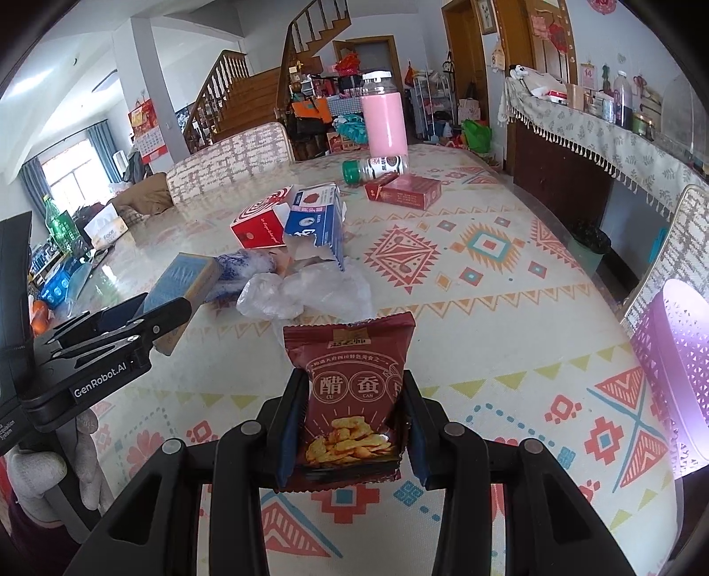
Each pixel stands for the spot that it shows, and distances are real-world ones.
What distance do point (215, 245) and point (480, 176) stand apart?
1.444ft

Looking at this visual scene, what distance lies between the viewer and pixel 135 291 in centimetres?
34.1

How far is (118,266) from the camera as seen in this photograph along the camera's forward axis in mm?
455

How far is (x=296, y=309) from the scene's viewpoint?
0.690 feet

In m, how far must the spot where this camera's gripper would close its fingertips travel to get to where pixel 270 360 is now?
0.095

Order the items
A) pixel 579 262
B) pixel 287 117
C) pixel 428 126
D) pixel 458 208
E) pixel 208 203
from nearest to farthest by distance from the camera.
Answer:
pixel 579 262 < pixel 458 208 < pixel 208 203 < pixel 287 117 < pixel 428 126

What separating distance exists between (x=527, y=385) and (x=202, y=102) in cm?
428.0

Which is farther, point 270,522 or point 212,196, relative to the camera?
point 212,196

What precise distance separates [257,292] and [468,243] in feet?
0.682

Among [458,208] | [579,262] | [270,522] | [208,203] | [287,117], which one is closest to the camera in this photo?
[270,522]

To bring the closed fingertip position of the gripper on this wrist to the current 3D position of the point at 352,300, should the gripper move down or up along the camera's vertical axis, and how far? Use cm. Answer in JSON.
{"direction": "up", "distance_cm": 4.0}

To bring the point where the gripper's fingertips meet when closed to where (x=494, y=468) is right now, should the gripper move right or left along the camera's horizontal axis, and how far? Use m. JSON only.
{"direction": "right", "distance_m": 0.042}

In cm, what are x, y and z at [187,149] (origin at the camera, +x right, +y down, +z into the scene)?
(-179.3, -172.3, 224.9)

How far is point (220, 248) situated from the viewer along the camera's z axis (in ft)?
1.168

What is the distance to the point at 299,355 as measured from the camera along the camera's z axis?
0.115 meters

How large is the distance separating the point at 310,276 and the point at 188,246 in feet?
1.042

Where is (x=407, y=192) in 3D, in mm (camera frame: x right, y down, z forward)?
(72, -141, 316)

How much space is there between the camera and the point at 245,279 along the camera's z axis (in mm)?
249

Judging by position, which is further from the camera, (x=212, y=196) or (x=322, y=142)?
(x=322, y=142)

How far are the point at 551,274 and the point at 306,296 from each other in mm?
224

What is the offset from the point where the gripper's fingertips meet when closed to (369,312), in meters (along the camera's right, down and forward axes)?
(0.014, -0.031, 0.079)

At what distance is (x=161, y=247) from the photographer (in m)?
0.440

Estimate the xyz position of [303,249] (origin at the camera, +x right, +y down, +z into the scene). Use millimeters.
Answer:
(-41, -50, 236)

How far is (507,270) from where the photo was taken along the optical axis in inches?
8.61

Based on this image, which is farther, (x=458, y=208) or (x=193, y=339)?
(x=458, y=208)

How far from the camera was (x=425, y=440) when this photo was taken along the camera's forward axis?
7.1cm

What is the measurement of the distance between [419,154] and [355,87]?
2779 mm
